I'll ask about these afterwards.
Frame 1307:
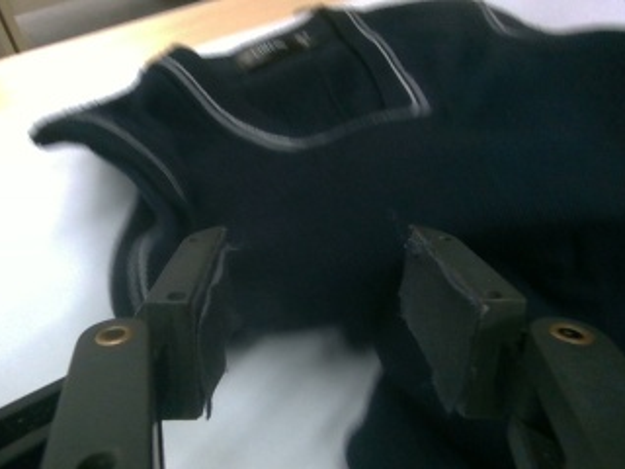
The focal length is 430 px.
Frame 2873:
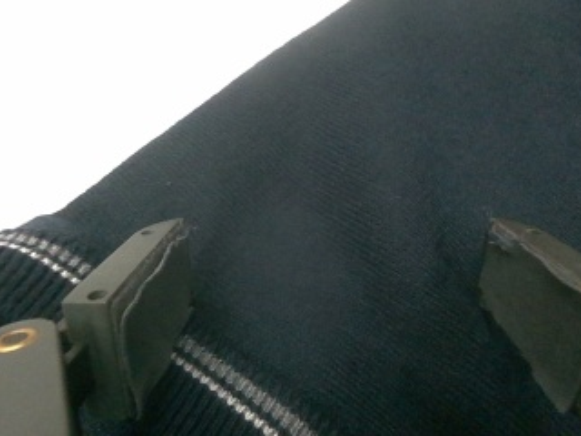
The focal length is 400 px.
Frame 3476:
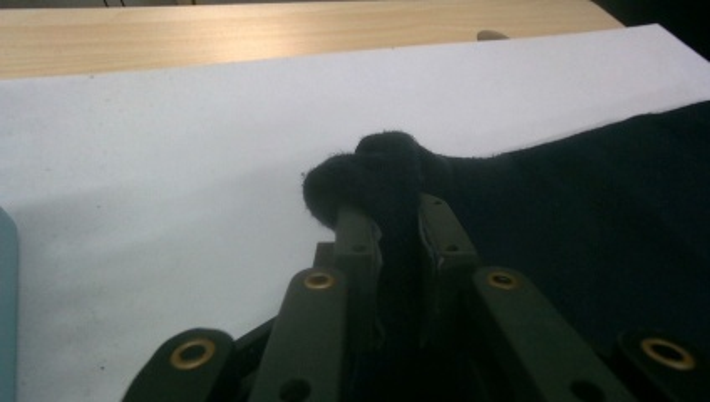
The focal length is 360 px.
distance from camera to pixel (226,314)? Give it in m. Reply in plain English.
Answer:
Looking through the camera, pixel (226,314) is about 0.151 metres away.
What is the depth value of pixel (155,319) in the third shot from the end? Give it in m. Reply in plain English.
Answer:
Pixel (155,319) in the third shot from the end sits 0.069 metres from the camera.
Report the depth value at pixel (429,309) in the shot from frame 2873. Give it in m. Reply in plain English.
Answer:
The estimated depth of pixel (429,309) in the shot from frame 2873 from the camera is 0.120 metres.
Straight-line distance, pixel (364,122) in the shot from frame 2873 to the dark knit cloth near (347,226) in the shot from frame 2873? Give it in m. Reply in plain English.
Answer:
The estimated distance from the dark knit cloth near (347,226) in the shot from frame 2873 to pixel (364,122) in the shot from frame 2873 is 0.052 metres.
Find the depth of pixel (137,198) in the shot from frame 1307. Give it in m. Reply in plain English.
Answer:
Judging by eye, pixel (137,198) in the shot from frame 1307 is 0.206 metres from the camera.
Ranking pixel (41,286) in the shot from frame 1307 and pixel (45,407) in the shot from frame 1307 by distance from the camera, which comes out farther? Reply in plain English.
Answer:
Of pixel (41,286) in the shot from frame 1307 and pixel (45,407) in the shot from frame 1307, the one with the larger depth is pixel (41,286) in the shot from frame 1307.
